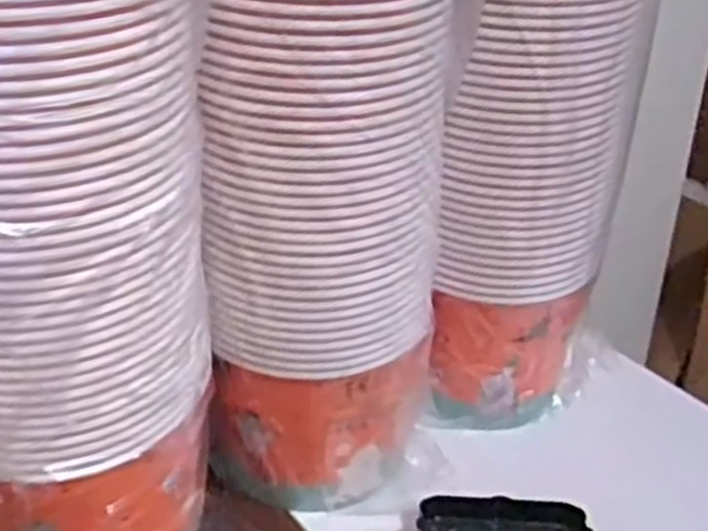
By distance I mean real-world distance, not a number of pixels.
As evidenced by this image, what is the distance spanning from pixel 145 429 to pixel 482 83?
0.289 m

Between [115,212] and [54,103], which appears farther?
[115,212]

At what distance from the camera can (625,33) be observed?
551 mm

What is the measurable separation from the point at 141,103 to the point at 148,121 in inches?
0.48

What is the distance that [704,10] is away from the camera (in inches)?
36.40

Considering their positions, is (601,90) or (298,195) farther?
(601,90)

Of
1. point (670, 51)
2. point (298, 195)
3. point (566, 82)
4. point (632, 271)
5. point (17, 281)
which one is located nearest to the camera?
point (17, 281)

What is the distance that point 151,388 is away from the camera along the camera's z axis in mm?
489

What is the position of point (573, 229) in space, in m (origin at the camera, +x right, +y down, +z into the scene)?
(0.151, -0.026, 0.618)

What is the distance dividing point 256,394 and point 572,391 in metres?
0.297

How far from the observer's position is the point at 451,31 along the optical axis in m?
0.498

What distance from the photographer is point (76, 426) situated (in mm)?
466

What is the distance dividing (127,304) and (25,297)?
5.0 centimetres

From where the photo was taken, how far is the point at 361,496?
0.651 meters

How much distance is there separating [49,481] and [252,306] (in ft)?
0.487

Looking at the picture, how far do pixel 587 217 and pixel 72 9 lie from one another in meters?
0.390

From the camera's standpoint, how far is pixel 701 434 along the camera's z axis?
0.775 meters

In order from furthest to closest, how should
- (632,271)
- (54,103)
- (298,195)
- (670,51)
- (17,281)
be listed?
(632,271) > (670,51) > (298,195) > (17,281) > (54,103)

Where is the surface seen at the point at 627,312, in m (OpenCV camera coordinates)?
(0.347, 0.058, 1.158)

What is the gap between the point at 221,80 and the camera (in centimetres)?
46.1

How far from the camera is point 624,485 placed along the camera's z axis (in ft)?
2.786

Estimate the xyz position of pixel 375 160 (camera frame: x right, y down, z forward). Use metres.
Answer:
(0.012, -0.058, 0.489)

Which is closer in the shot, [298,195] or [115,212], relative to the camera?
[115,212]
